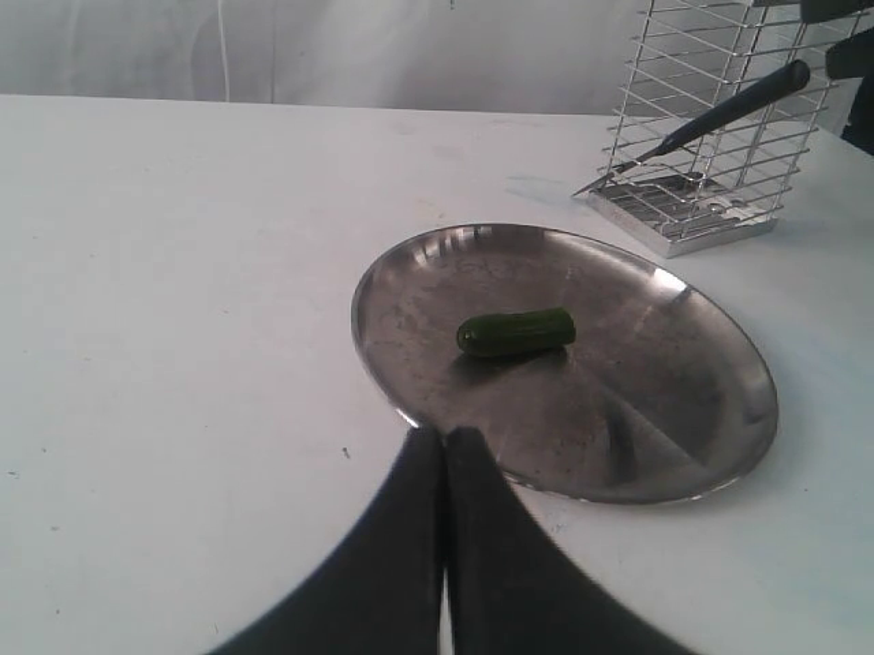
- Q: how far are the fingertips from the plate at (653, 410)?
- 0.298 m away.
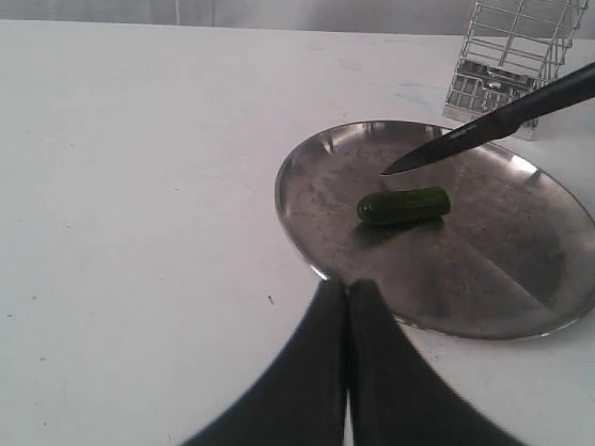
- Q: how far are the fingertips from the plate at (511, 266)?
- 0.298 m away.
